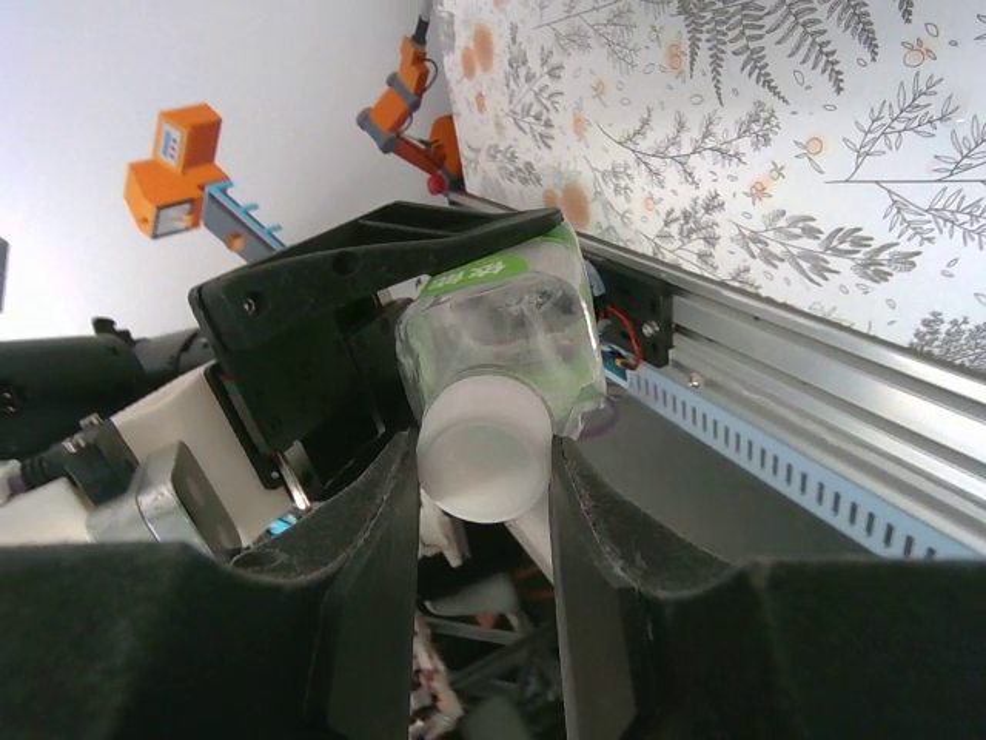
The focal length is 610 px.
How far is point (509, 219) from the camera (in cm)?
21.8
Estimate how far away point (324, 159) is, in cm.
68.5
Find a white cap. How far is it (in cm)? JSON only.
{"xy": [484, 443], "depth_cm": 13.4}
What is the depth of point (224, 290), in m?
0.178
